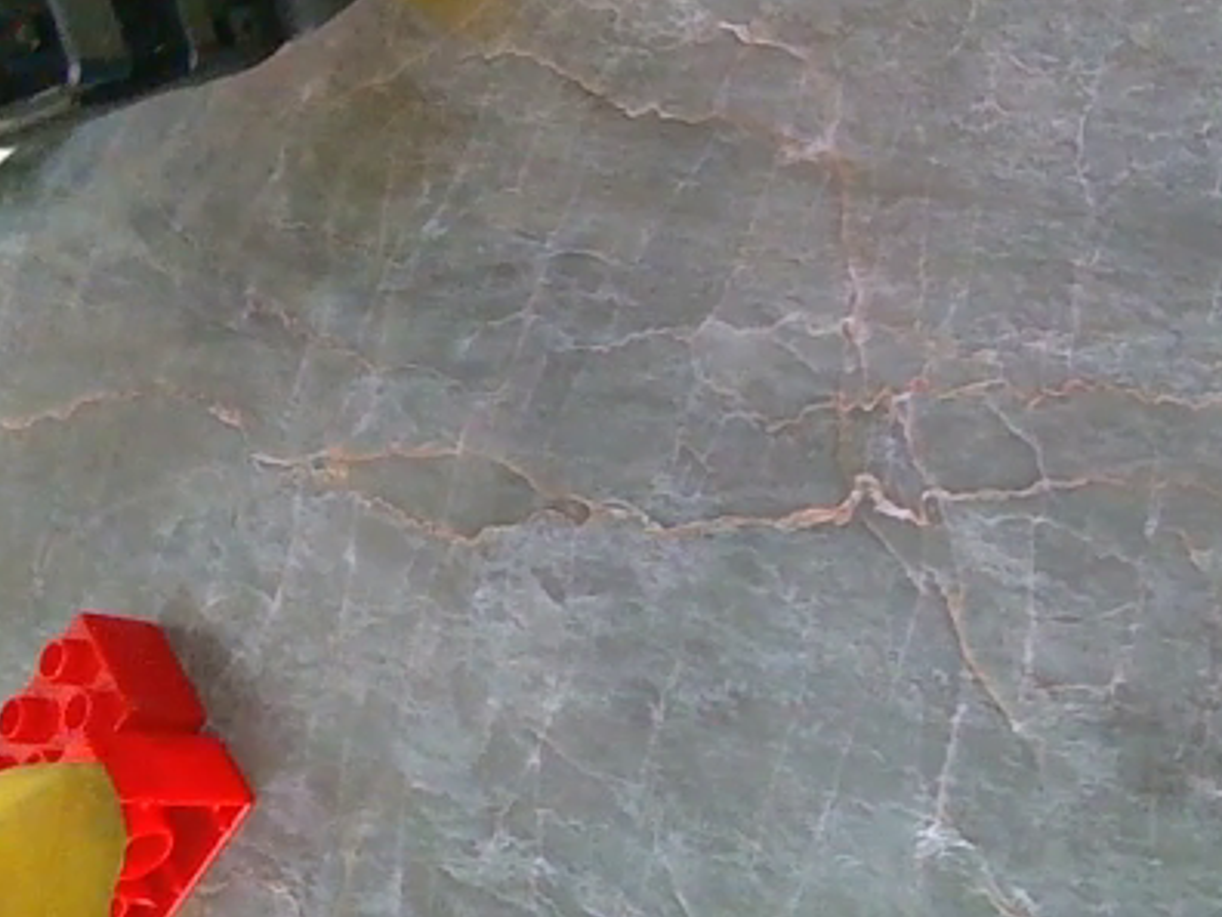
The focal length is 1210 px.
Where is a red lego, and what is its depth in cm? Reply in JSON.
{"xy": [112, 733], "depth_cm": 23.6}
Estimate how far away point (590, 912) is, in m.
0.197
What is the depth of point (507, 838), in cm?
20.9
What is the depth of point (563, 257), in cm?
24.6
